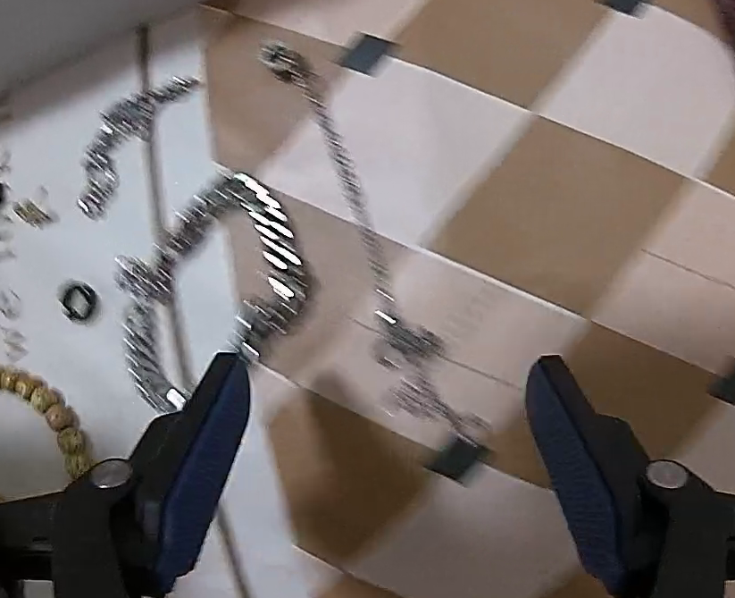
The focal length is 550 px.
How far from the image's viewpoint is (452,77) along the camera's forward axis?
0.149 meters

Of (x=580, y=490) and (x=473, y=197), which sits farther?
(x=473, y=197)

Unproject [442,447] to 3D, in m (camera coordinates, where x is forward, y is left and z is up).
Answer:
(0.150, -0.021, -0.042)

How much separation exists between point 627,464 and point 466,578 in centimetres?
9.4

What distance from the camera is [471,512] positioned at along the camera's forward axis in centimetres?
14.8

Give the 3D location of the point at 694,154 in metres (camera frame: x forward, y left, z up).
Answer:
(0.135, -0.095, 0.039)

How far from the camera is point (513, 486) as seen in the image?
0.479 feet

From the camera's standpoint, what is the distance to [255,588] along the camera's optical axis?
0.160 metres

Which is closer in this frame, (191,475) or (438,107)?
(191,475)

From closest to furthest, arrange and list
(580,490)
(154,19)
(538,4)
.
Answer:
(580,490) < (538,4) < (154,19)

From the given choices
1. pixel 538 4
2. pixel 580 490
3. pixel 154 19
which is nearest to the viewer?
pixel 580 490

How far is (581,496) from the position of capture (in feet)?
0.259

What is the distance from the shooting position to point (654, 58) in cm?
13.7

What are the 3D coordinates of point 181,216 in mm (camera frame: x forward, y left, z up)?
(164, 58, 25)

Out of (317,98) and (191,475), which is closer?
(191,475)

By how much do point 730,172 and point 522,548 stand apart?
0.412ft

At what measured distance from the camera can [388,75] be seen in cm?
15.2

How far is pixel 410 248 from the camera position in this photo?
151mm

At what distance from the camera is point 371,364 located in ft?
0.503

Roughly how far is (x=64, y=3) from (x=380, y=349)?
147mm

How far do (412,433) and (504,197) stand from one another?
0.070m

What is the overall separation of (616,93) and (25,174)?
0.681 feet
